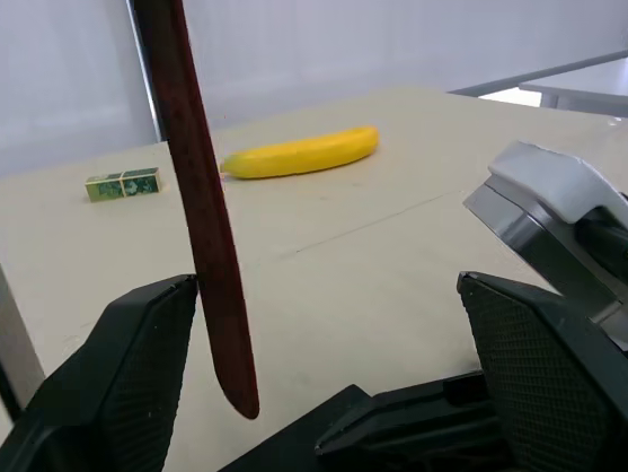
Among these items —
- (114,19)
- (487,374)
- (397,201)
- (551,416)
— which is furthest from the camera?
(114,19)

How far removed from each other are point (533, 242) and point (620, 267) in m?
0.020

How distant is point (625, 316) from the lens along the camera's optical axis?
12.0cm

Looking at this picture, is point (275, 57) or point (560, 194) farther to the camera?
point (275, 57)

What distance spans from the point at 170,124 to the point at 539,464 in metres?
0.090

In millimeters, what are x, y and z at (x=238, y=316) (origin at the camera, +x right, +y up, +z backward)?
(-18, -19, -104)

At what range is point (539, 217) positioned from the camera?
0.381 feet

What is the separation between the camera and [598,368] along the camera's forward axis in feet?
0.204

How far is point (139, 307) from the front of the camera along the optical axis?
74 millimetres

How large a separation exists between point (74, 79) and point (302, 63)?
0.406 meters

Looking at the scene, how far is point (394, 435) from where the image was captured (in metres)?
0.143

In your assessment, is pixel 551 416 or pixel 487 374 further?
pixel 487 374

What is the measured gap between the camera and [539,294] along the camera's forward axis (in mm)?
80

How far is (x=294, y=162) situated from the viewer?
1.570 feet

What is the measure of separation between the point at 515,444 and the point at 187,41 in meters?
0.095

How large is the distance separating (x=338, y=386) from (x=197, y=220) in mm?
149

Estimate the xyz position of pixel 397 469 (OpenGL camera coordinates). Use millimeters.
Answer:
(27, -77, -144)

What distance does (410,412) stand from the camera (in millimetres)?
147

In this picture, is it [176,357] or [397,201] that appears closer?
[176,357]

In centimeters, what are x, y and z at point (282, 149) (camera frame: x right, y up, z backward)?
(-3.4, 9.3, -47.9)

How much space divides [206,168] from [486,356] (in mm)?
69

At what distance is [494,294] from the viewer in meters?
0.088

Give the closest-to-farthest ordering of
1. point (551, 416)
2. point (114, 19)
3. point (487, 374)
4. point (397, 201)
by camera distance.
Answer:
point (551, 416), point (487, 374), point (397, 201), point (114, 19)
